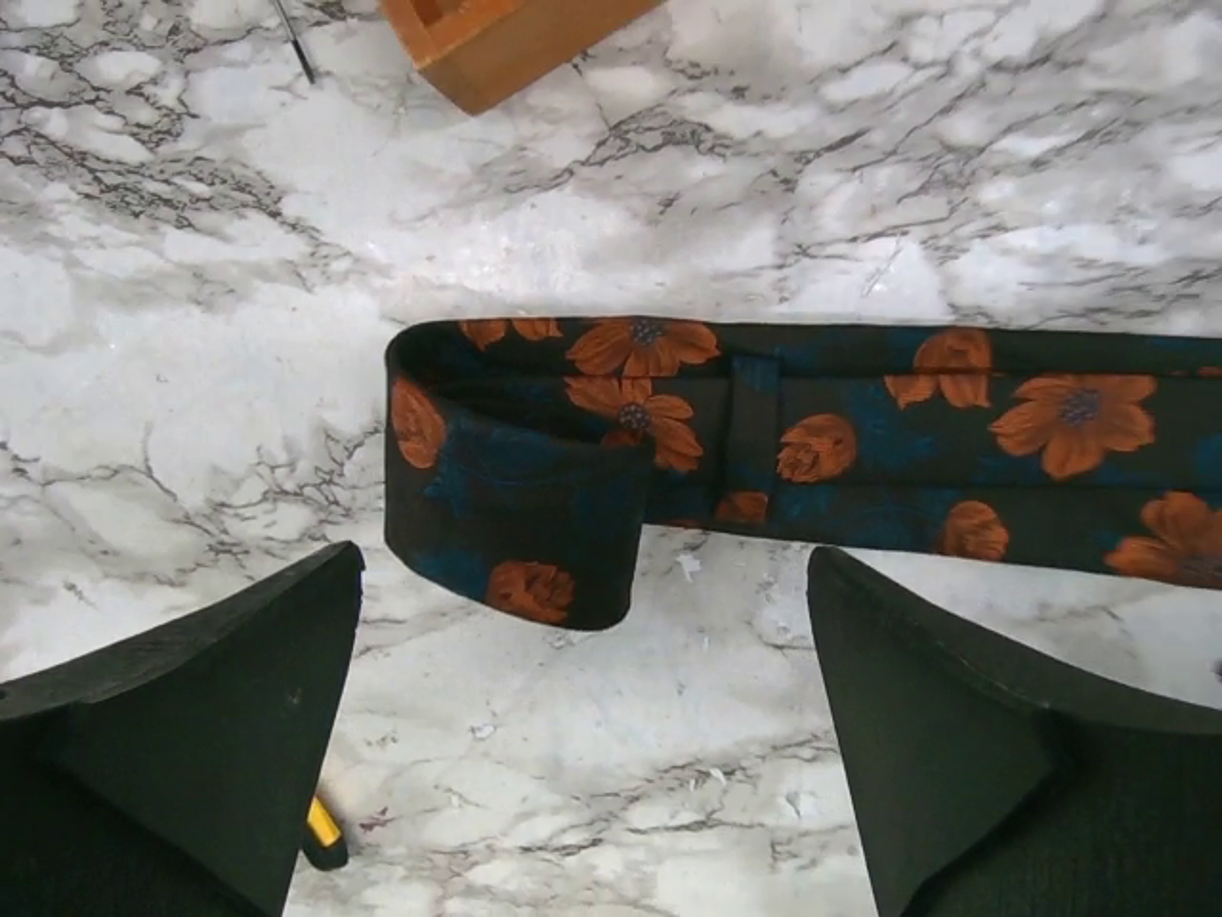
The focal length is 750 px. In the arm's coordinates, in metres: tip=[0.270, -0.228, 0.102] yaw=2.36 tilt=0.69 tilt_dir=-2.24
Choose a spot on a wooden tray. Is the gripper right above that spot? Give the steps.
Wooden tray: pixel (482, 48)
Going straight down, the gripper lands at: (603, 516)
Gap right in the image ≈ -0.030 m
Gap up in the image ≈ 0.111 m
Image right, in the arm's axes = (cos(yaw), sin(yaw)) = (cos(2.36), sin(2.36)) = (-0.710, 0.704)
Image up, in the arm's axes = (-sin(yaw), cos(yaw)) = (-0.704, -0.710)
Move = gap right · image right + gap up · image up = -0.030 · (-0.710, 0.704) + 0.111 · (-0.704, -0.710) = (-0.057, -0.100) m
New position = tip + move = (0.270, -0.228) + (-0.057, -0.100) = (0.213, -0.328) m
Length of the move = √((-0.057)² + (-0.100)²) = 0.115 m
Lined up (within 0.02 m)? 0.115 ≥ 0.02, so no
